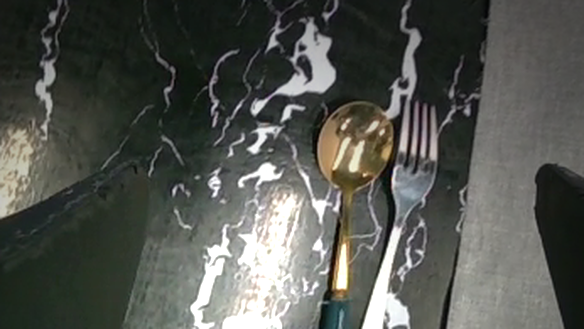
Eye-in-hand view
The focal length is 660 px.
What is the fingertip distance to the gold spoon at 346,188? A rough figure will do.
20 cm
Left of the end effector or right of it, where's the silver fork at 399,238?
right
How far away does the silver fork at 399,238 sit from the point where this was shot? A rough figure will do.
36 cm
